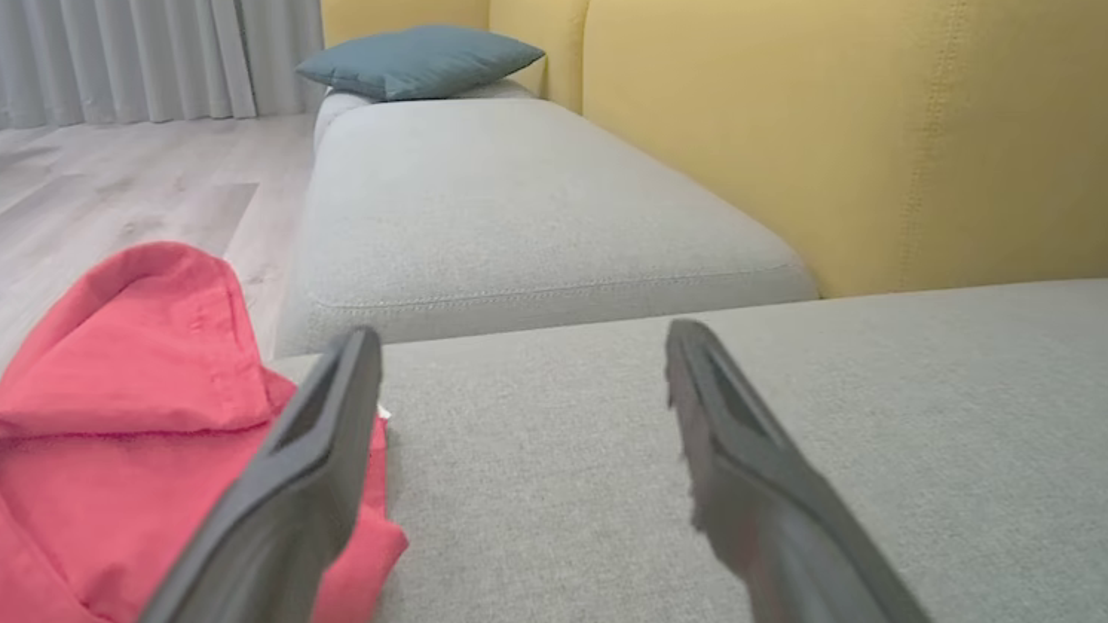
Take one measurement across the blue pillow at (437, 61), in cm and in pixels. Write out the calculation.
Real size ≈ 64.8 cm
Opposite edges: (297, 69), (543, 56)
Apparent size = √((543 − 297)² + (69 − 56)²) = 246 px
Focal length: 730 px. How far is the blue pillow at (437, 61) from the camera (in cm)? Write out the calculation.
Distance = focal length × real size / apparent size = 730 × 64.8 / 246 = 192.3 cm
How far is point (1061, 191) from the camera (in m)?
0.711
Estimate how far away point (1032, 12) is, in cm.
64.1
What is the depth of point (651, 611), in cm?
28.4
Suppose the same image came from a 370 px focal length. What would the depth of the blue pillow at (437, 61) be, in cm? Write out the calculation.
Distance = focal length × real size / apparent size = 370 × 64.8 / 246 = 97.5 cm
